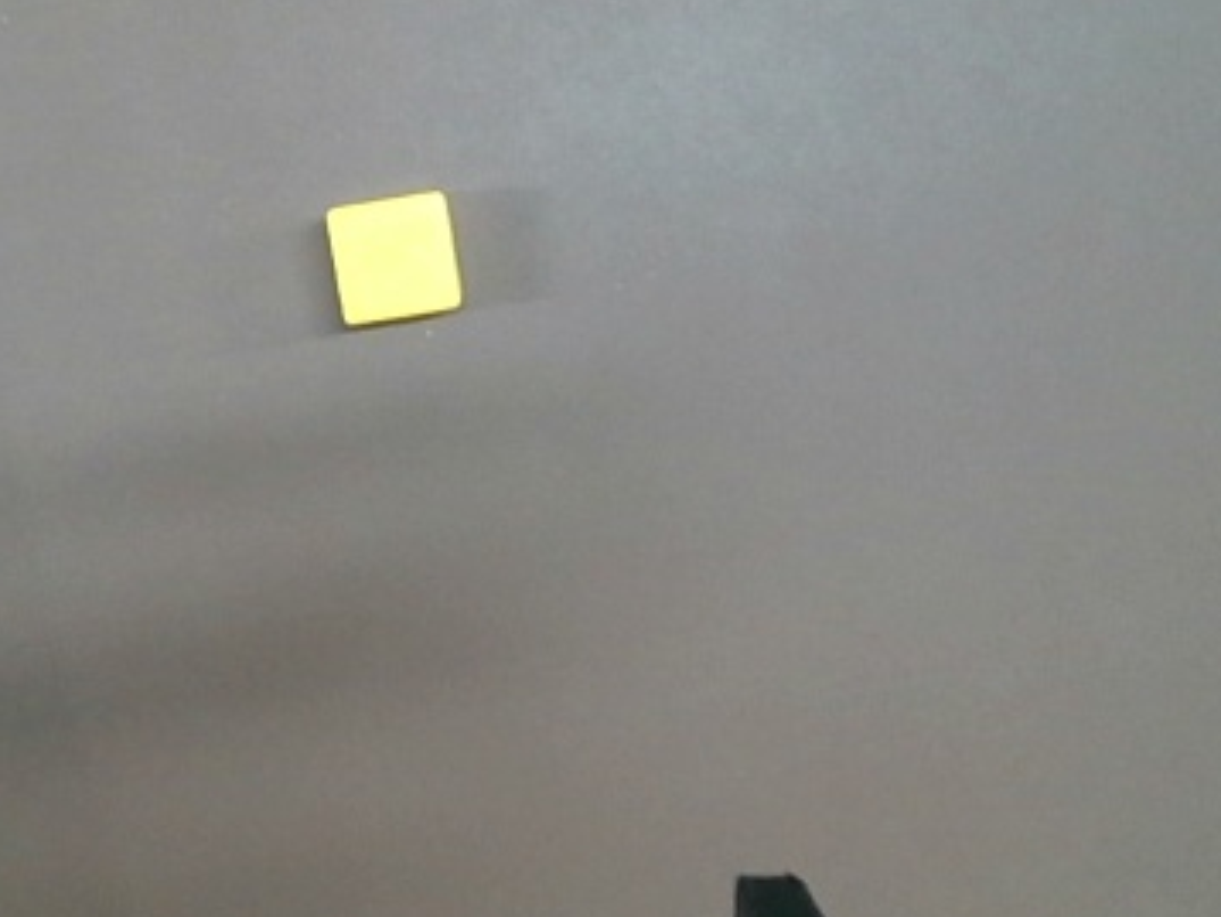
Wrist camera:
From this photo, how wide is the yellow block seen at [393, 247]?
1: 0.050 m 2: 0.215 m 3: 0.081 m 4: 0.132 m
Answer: 1
